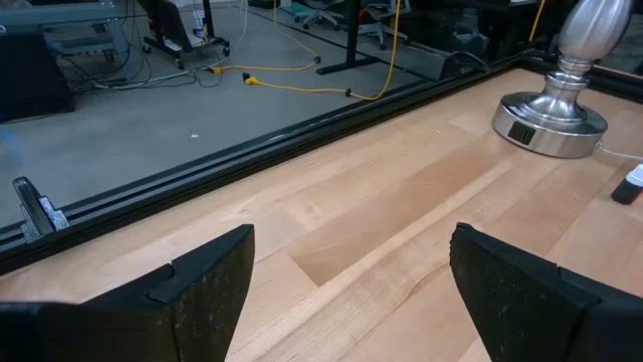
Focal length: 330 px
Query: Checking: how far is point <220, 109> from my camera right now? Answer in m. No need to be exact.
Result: 2.17m
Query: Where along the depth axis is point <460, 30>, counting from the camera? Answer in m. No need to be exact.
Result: 3.29m
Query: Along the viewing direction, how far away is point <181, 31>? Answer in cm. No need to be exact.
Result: 256cm
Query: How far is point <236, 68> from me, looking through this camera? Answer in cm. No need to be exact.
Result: 273cm
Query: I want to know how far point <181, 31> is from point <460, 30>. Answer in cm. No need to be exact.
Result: 265cm
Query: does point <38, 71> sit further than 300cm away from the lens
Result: no
